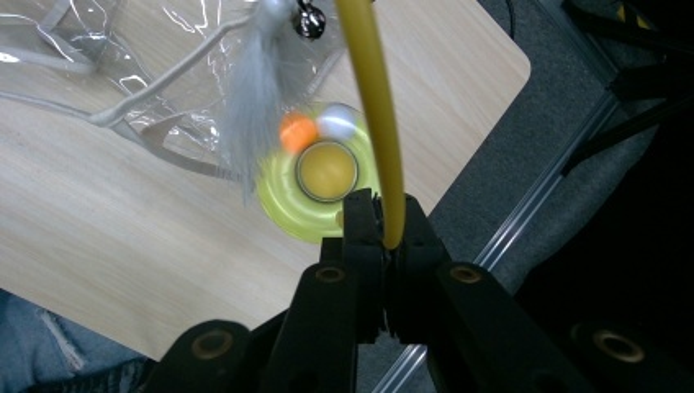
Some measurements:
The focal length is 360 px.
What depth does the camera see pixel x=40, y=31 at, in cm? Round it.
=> Somewhere near 35 centimetres.
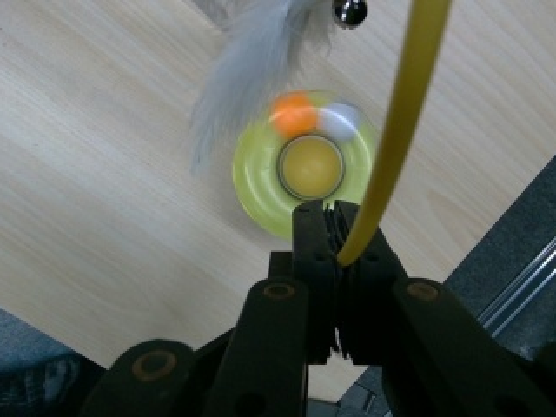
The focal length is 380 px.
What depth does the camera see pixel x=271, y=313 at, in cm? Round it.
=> Somewhere near 7 centimetres.
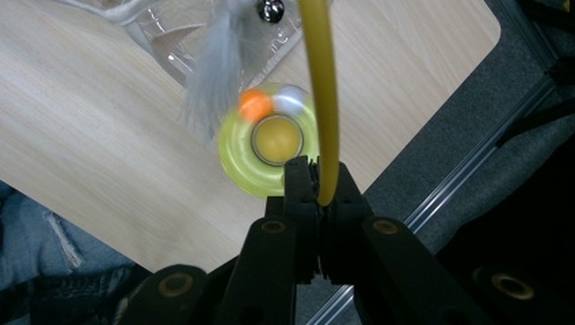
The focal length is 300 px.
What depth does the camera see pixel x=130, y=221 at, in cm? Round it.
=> Somewhere near 39 centimetres.
